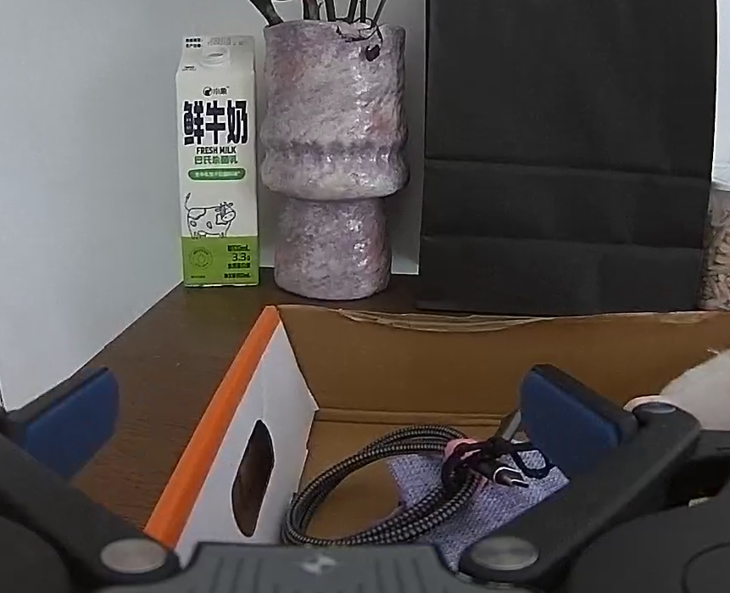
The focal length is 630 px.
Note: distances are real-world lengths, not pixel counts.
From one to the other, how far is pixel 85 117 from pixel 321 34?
0.332 m

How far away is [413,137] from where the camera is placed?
561 millimetres

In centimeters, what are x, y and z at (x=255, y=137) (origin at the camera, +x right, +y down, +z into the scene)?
(-9.8, -14.2, 55.0)

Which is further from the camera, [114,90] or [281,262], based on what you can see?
[114,90]

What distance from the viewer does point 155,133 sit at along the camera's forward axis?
0.645 m

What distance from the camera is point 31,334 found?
2.482 ft

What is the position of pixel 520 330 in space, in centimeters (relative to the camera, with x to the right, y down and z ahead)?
(8.6, 2.0, 34.6)

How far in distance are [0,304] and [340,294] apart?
0.497 meters

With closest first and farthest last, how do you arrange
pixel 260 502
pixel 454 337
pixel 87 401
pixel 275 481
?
pixel 87 401 < pixel 260 502 < pixel 275 481 < pixel 454 337

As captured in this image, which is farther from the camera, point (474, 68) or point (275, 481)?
point (474, 68)

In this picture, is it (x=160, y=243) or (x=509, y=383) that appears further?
(x=160, y=243)

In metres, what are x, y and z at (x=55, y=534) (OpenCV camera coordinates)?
(-0.035, 0.029, 0.064)

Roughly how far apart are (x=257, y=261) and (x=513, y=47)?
0.301m

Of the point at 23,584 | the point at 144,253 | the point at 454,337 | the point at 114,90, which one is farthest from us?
the point at 144,253

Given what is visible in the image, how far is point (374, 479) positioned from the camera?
31.6 cm

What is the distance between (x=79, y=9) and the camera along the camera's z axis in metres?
0.606

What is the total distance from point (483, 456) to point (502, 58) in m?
0.366

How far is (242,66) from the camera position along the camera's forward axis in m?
0.532

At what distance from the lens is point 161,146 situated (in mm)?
649

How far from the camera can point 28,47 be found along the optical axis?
0.627 meters

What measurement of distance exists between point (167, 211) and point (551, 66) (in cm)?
43.1

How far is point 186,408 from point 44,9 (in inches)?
20.71

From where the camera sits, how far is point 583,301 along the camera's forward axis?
53.0 cm
